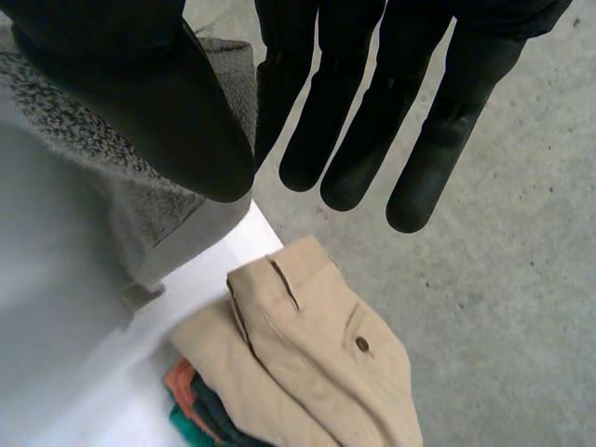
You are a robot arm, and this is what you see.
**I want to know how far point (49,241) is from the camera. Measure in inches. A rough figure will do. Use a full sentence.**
Point (49,241) has a depth from the camera of 14in.

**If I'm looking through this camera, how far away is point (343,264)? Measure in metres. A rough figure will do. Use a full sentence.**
In this image, the depth of point (343,264) is roughly 0.74m.

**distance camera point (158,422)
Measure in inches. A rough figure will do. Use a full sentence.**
From the lens, point (158,422) is about 14in away.

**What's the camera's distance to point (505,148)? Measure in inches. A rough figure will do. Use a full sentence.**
Point (505,148) is at a depth of 24in.

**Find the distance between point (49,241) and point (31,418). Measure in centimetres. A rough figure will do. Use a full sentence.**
The actual distance between point (49,241) and point (31,418) is close to 15cm.

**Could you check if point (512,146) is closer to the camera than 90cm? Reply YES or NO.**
YES

